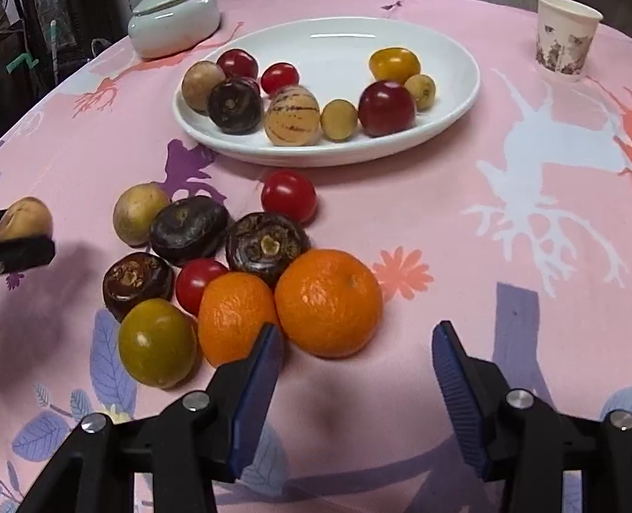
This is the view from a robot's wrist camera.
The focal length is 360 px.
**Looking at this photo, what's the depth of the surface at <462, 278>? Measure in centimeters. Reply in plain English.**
The z-distance from the camera to the surface at <462, 278> is 17.5 centimeters.

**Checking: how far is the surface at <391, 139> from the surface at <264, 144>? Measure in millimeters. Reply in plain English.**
A string stretched from the surface at <391, 139> to the surface at <264, 144> would measure 99 millimeters.

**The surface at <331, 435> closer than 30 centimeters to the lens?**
Yes.

